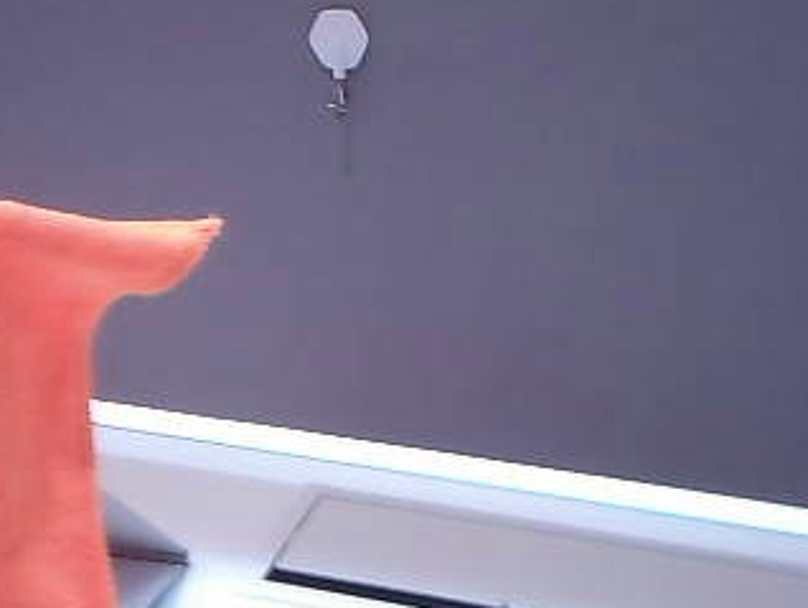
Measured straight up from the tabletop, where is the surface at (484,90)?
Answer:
22.7 cm
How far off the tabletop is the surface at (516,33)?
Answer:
25.6 cm
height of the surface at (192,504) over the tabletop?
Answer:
0.0 cm
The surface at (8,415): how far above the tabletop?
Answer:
16.5 cm
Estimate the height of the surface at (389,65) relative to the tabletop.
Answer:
23.6 cm
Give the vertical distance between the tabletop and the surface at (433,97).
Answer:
22.2 cm
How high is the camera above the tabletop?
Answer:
32.2 cm
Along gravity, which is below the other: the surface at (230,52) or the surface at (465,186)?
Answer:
the surface at (465,186)
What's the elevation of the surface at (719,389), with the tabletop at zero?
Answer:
8.1 cm
